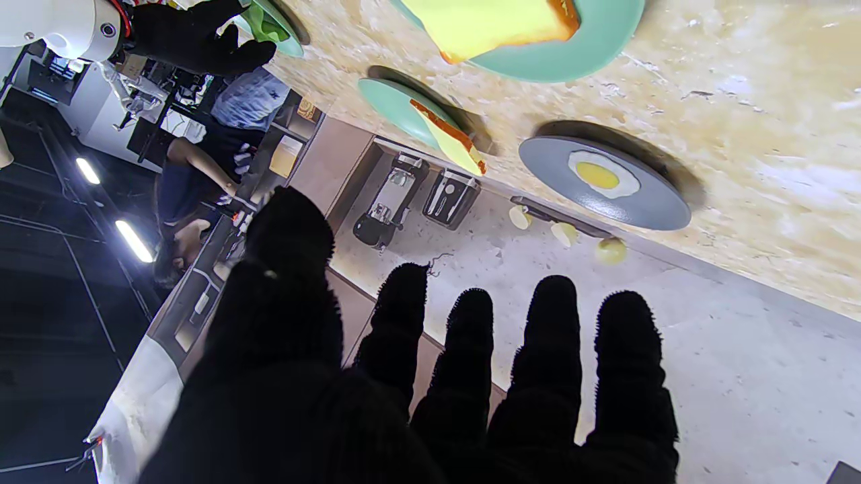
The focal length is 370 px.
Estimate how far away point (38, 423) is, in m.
2.256
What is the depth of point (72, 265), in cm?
330.1
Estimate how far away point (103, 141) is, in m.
4.867
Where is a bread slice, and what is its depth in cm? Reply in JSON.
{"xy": [471, 25], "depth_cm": 23.2}
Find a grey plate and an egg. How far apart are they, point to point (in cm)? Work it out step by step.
Grey plate: pixel (653, 209), depth ≈ 37.6 cm
Egg: pixel (602, 173), depth ≈ 37.3 cm
Offset in the image plane ≈ 6.5 cm
Depth offset = 37.6 - 37.3 = 0.3 cm
Total distance = √(offset in the image plane² + depth offset²) = √(6.5² + 0.3²) = 6.5 cm
